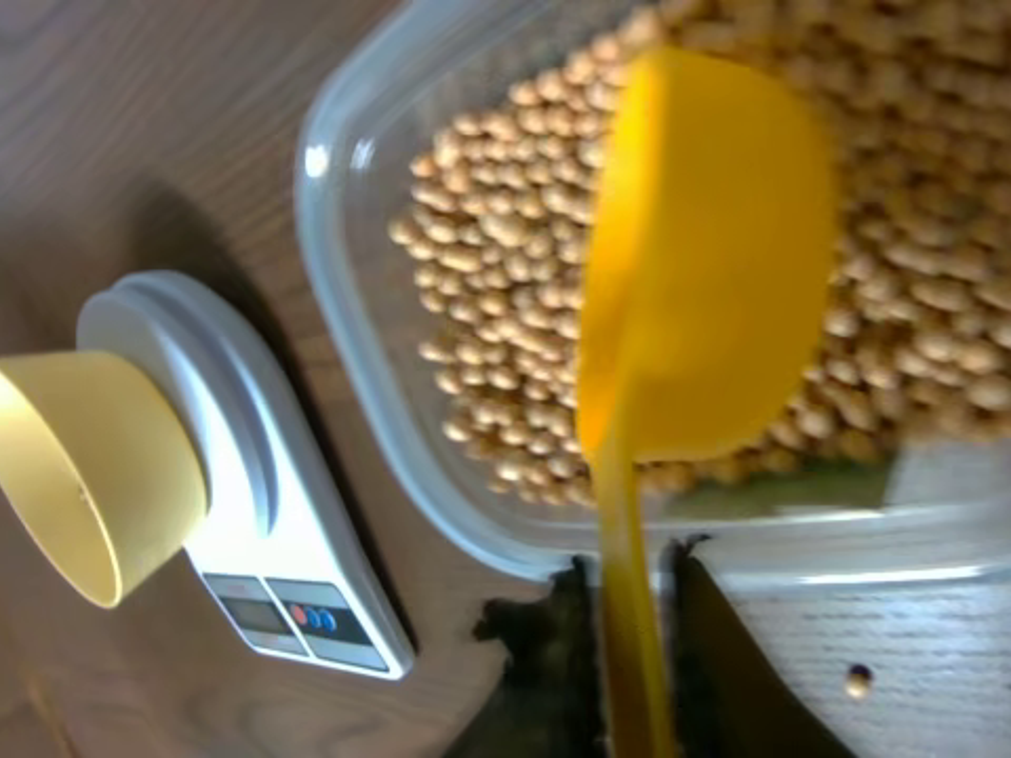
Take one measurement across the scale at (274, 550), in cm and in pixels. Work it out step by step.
Real size ≈ 21.8 cm
Edges: (136, 274), (343, 670)
Apparent size = √((343 − 136)² + (670 − 274)²) = 447 px
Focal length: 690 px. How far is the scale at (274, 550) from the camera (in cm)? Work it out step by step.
Distance from the camera = focal length × real size ÷ apparent size = 690 × 21.8 ÷ 447 = 33.7 cm
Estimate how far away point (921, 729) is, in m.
0.20
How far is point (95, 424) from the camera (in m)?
0.26
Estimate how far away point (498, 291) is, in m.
0.16
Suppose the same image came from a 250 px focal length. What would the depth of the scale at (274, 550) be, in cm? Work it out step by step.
Distance from the camera = focal length × real size ÷ apparent size = 250 × 21.8 ÷ 447 = 12.2 cm
